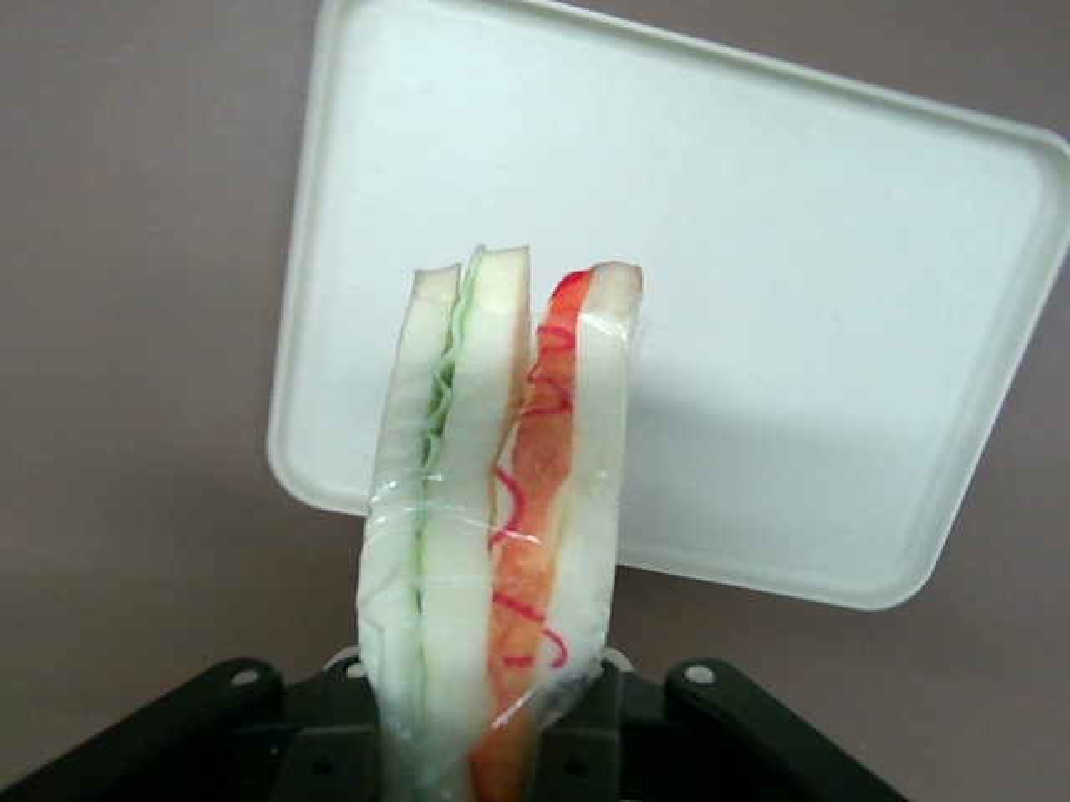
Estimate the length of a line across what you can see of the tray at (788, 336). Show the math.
Actual span: about 24.1 cm
Edges: (622, 516), (710, 44)
Span in the image = sqrt((710 - 622)^2 + (516 - 44)^2) = 480 px
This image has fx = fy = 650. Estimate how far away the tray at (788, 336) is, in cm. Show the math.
Distance from the camera = focal length * actual span / span in the image = 650 * 24.1 / 480 = 32.6 cm
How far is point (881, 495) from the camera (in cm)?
36.4
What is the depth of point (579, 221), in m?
0.322
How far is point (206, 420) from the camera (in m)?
0.343
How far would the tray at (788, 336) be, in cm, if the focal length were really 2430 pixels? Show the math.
Distance from the camera = focal length * actual span / span in the image = 2430 * 24.1 / 480 = 122.0 cm
